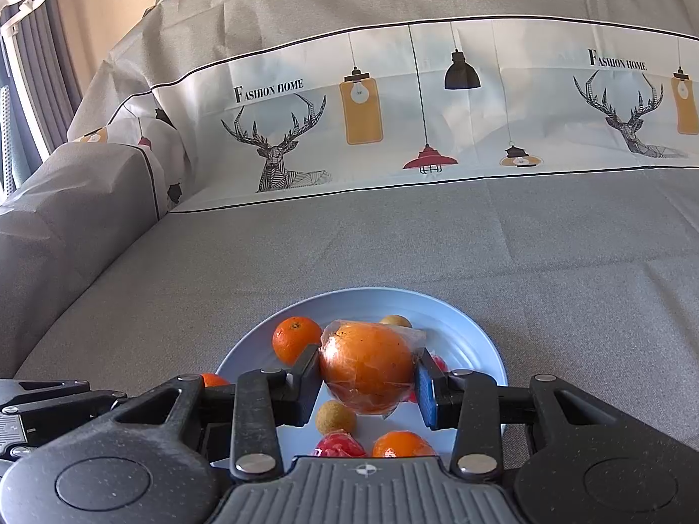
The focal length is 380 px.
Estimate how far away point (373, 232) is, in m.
0.43
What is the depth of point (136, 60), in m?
0.56
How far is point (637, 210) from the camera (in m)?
0.37
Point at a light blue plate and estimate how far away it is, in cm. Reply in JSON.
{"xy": [456, 336], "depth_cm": 26.2}
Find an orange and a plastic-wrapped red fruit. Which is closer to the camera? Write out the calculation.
Orange: at (294, 334), depth ≈ 26.8 cm
Plastic-wrapped red fruit: at (336, 444), depth ≈ 19.2 cm
Comparison: 19.2 < 26.8
Answer: plastic-wrapped red fruit
